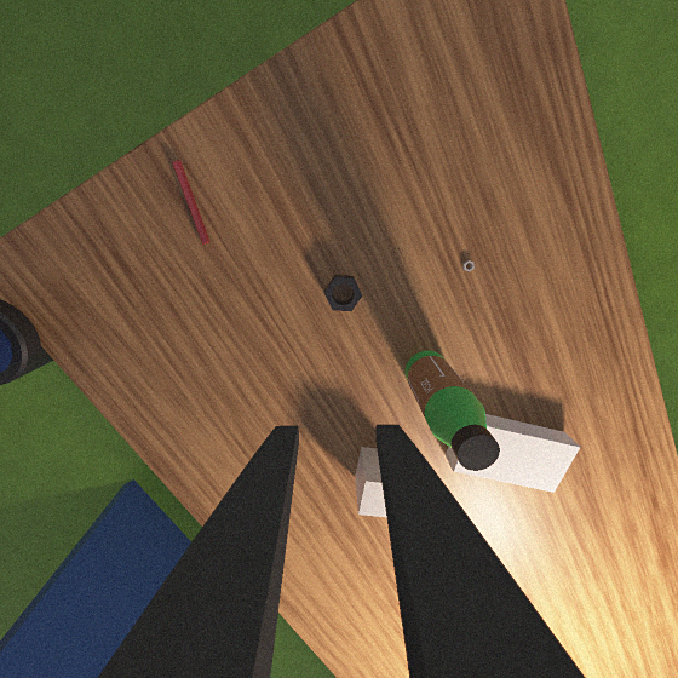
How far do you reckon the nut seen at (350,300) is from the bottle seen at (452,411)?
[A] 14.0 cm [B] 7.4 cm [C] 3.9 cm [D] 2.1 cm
[A]

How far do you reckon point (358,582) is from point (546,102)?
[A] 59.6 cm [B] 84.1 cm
[A]

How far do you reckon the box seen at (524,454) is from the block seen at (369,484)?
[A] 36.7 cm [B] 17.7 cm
[B]

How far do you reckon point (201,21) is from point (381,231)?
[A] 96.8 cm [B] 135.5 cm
[A]

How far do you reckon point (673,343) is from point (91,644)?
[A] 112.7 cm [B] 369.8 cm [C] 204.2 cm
[C]

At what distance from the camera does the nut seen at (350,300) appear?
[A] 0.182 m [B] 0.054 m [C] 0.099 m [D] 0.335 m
[D]

